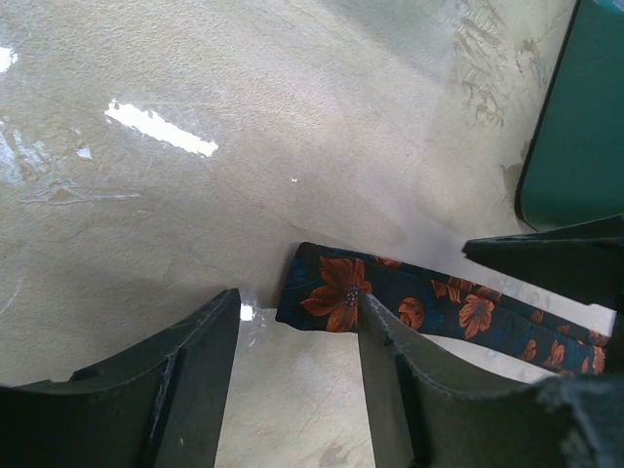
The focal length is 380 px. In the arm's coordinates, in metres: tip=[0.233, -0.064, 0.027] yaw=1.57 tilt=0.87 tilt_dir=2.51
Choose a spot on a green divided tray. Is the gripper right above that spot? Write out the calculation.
Green divided tray: at (570, 184)
Spot straight below the gripper: (271, 286)
Offset right in the picture ≈ 0.200 m
Offset up in the picture ≈ 0.043 m
Picture right, in the arm's axes = (cos(yaw), sin(yaw)) = (cos(1.57), sin(1.57)) = (0.001, 1.000)
Picture up, in the arm's axes = (-sin(yaw), cos(yaw)) = (-1.000, 0.001)
Move = offset right · picture right + offset up · picture up = 0.200 · (0.001, 1.000) + 0.043 · (-1.000, 0.001) = (-0.043, 0.200) m
New position = tip + move = (0.233, -0.064) + (-0.043, 0.200) = (0.190, 0.136) m
Length of the move = √((-0.043)² + 0.200²) = 0.205 m
Lined up (within 0.02 m)? 0.205 ≥ 0.02, so no
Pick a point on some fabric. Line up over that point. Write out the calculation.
Fabric: at (434, 302)
Spot straight below the gripper: (271, 286)
Offset right in the picture ≈ 0.098 m
Offset up in the picture ≈ -0.023 m
Picture right, in the arm's axes = (cos(yaw), sin(yaw)) = (cos(1.57), sin(1.57)) = (0.001, 1.000)
Picture up, in the arm's axes = (-sin(yaw), cos(yaw)) = (-1.000, 0.001)
Move = offset right · picture right + offset up · picture up = 0.098 · (0.001, 1.000) + (-0.023) · (-1.000, 0.001) = (0.023, 0.098) m
New position = tip + move = (0.233, -0.064) + (0.023, 0.098) = (0.256, 0.034) m
Length of the move = √(0.023² + 0.098²) = 0.101 m
Already lined up (within 0.02 m)? 0.101 ≥ 0.02, so no
